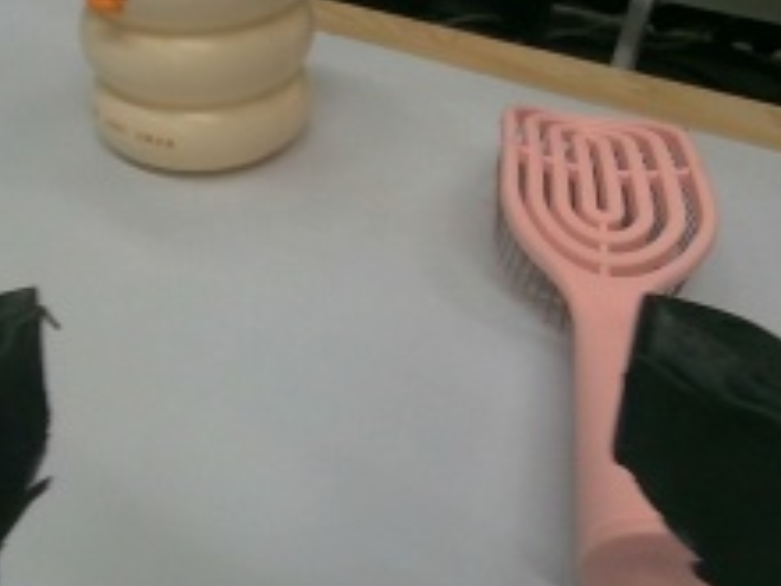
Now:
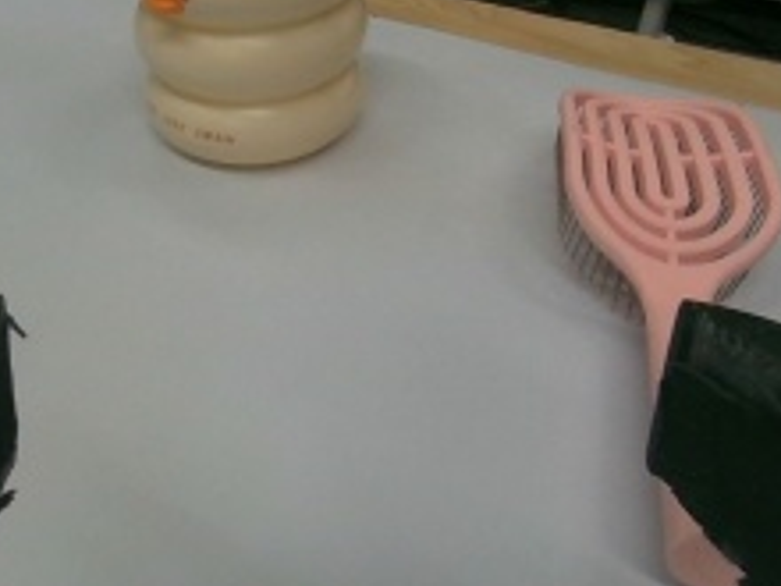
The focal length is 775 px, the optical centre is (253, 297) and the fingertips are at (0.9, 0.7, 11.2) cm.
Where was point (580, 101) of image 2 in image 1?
[522, 115]
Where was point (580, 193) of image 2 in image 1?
[515, 205]
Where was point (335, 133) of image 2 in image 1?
[279, 142]
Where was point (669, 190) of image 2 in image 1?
[604, 203]
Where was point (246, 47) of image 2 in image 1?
[188, 50]
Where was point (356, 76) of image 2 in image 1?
[303, 87]
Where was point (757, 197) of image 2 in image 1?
[692, 213]
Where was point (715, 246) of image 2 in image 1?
[647, 260]
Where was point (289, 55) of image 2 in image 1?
[231, 59]
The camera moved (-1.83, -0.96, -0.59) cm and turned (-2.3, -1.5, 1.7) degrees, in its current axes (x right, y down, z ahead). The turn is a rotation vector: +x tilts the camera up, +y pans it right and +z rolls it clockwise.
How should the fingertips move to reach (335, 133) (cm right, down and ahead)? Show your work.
Match in image 1: (279, 142)
Lens distortion: small
Corrected for the turn = (279, 142) rotated by (2.3, 1.5, -1.7) degrees = (295, 108)
Shift in x = 295 - 335 = -40 px
Pixels from centre = 295 - 253 = 42 px
Depth = (focal length × move right - pixels from centre × move ahead) / shift = (775 × (-1.83) - 42 × (-0.59)) / (-40) = (-1418.25 - (-24.78)) / (-40) = -1393.47 / (-40) = 34.8 cm
Right of the camera = (x - centre x) × depth / focal length = (335 - 253) × 34.8 / 775 = 3.7 cm
Down from the camera = (y - centre y) × depth / focal length = (133 - 297) × 34.8 / 775 = -7.4 cm
Offset = (right, down, depth) - fingertips = (3.7, -7.4, 34.8) - (0.9, 0.7, 11.2) = (2.8, -8.1, 23.6) cm
Would closing now pinch that exact spot? no
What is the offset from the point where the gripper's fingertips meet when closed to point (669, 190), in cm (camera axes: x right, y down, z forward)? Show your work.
Match in image 1: (604, 203)
Lens distortion: small
Corrected for the turn = (604, 203) rotated by (2.3, 1.5, -1.7) degrees = (627, 159)
Shift in x = 627 - 669 = -42 px
Pixels from centre = 627 - 253 = 374 px
Depth = (focal length × move right - pixels from centre × move ahead) / shift = (775 × (-1.83) - 374 × (-0.59)) / (-42) = (-1418.25 - (-220.66)) / (-42) = -1197.59 / (-42) = 28.5 cm
Right of the camera ≈ 15.4 cm
Down from the camera ≈ -4.0 cm
Offset = (right, down, depth) - fingertips = (15.4, -4.0, 28.5) - (0.9, 0.7, 11.2) = (14.5, -4.7, 17.3) cm
Would closing now pinch that exact spot? no
